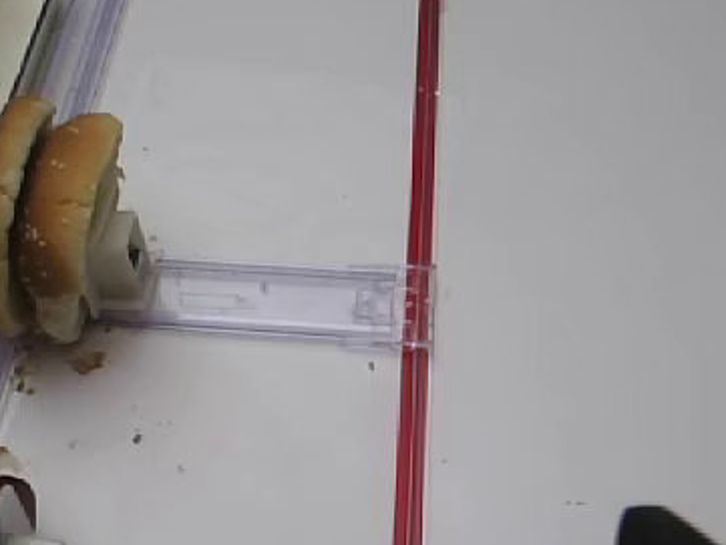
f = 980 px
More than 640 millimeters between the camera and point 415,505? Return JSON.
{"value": false}

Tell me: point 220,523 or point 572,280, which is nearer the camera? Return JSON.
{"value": "point 220,523"}

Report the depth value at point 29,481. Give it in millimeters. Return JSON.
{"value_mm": 353}

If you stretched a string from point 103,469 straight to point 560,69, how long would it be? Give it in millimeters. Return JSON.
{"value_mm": 290}

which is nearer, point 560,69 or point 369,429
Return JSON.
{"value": "point 369,429"}

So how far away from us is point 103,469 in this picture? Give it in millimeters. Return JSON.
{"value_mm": 356}

